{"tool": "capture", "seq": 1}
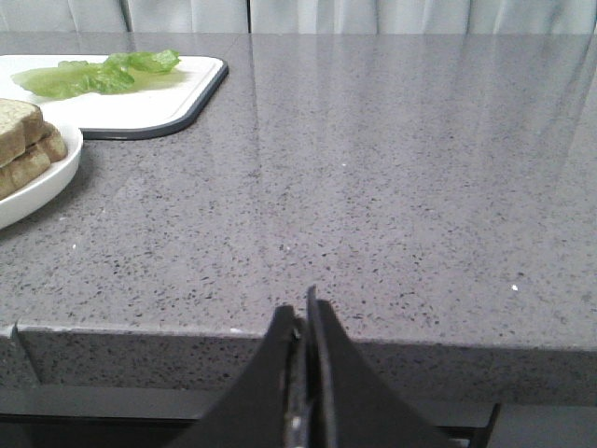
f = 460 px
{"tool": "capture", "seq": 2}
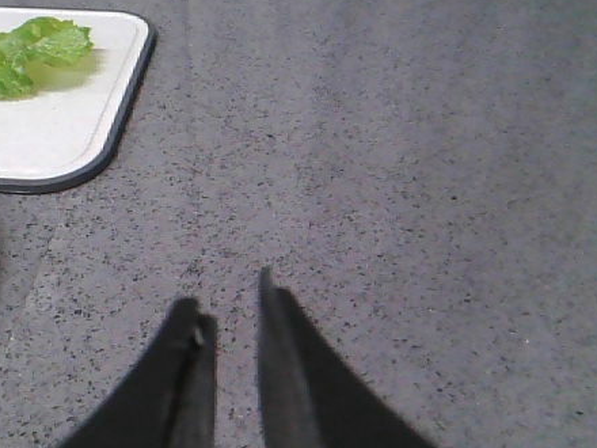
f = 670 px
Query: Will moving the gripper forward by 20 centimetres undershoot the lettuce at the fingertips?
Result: Yes
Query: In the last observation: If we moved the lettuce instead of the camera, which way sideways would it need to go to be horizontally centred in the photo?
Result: Right
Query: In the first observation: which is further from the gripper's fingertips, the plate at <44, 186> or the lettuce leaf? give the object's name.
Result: The lettuce leaf
